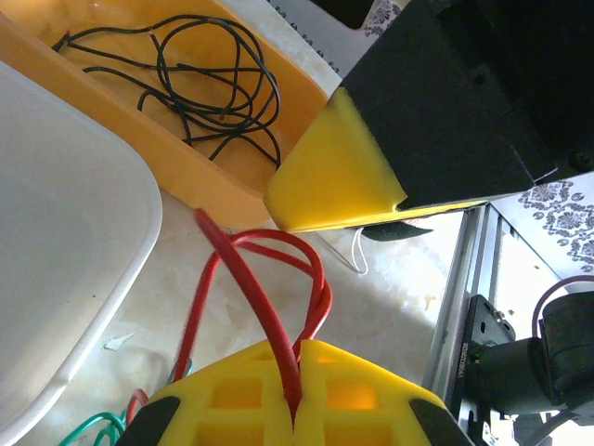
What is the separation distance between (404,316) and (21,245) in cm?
30.8

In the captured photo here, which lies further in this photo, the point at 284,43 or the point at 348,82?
the point at 284,43

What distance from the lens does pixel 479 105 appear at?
0.088 m

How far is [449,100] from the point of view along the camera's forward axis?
0.088 metres

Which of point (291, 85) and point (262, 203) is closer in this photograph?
point (262, 203)

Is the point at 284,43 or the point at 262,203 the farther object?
the point at 284,43

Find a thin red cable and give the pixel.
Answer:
(275, 279)

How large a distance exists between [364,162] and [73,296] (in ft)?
0.618

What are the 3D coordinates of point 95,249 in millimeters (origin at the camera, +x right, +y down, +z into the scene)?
(-119, 14, 220)

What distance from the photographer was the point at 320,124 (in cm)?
9.4

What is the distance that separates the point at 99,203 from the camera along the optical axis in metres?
0.218

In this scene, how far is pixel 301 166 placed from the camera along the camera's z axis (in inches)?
3.95

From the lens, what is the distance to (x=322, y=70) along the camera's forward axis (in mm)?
488

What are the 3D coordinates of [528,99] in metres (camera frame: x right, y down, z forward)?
(0.059, -0.031, 0.090)

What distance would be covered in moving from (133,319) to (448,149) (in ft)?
0.658

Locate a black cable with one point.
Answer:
(213,84)

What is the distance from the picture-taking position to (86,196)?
0.718ft

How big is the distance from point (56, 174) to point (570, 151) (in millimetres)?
244

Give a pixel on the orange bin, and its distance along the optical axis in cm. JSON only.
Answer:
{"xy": [139, 139], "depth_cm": 22.0}

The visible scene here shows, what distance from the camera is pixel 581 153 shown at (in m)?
0.093
